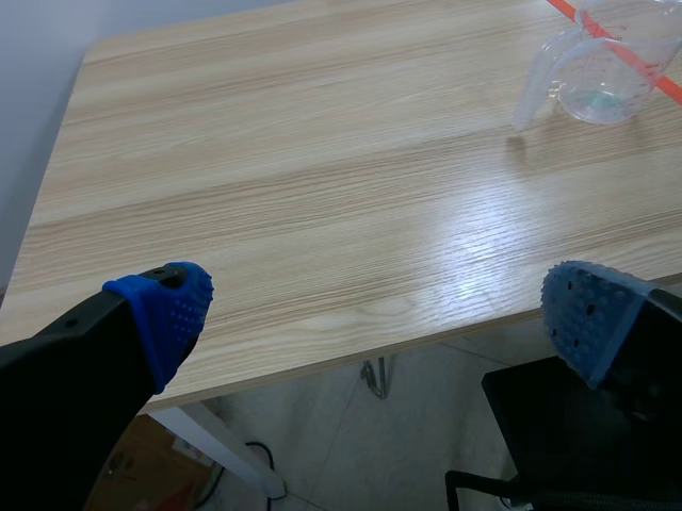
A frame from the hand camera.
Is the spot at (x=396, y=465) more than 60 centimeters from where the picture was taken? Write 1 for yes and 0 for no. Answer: 1
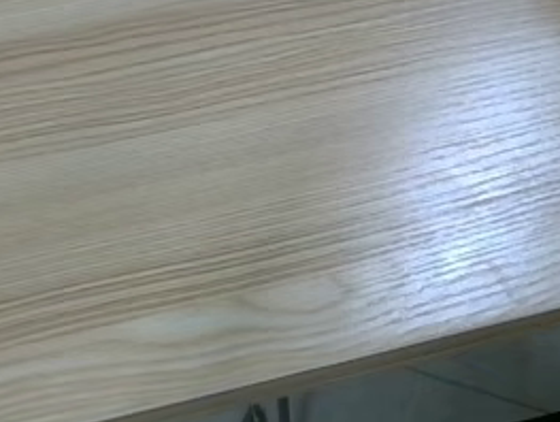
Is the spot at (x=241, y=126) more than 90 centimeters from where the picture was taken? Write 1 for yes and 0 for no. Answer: 0
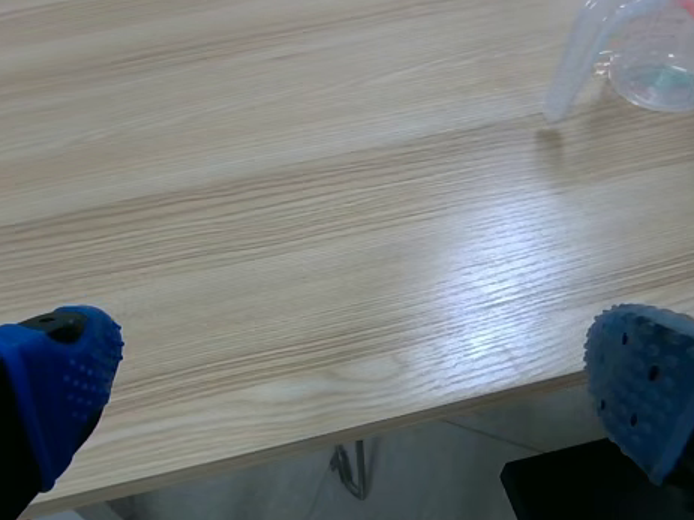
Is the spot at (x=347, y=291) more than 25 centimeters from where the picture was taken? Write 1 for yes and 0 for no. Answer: 1
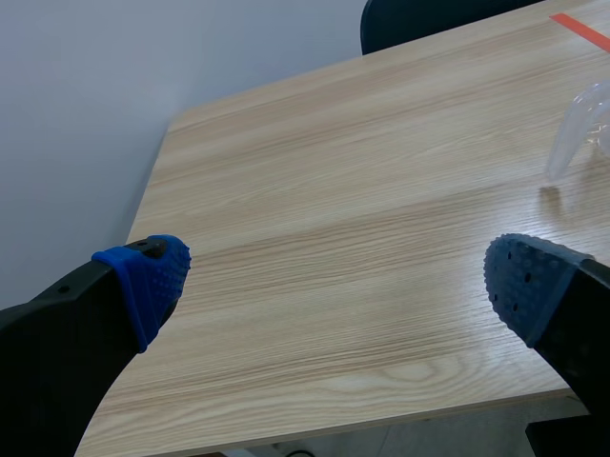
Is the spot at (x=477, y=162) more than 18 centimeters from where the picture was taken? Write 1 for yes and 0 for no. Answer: 1
